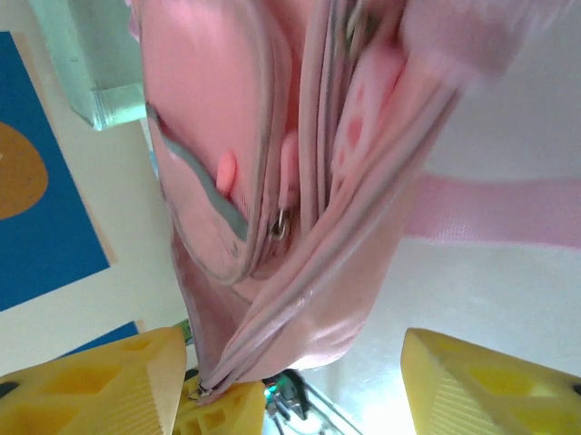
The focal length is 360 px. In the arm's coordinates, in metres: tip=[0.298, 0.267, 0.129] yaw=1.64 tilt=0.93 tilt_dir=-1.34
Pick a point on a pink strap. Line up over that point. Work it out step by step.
Pink strap: at (537, 212)
Spot straight below the gripper: (506, 207)
Gap right in the image ≈ 0.011 m
Gap up in the image ≈ 0.003 m
Image right, in the arm's axes = (cos(yaw), sin(yaw)) = (cos(1.64), sin(1.64)) = (-0.069, 0.998)
Image up, in the arm's axes = (-sin(yaw), cos(yaw)) = (-0.998, -0.069)
Move = gap right · image right + gap up · image up = 0.011 · (-0.069, 0.998) + 0.003 · (-0.998, -0.069) = (-0.004, 0.011) m
Goal = tip + move = (0.298, 0.267) + (-0.004, 0.011) = (0.294, 0.278) m
Distance to move = √((-0.004)² + 0.011²) = 0.012 m
Lined up already (within 0.02 m)? 0.012 < 0.02, so yes
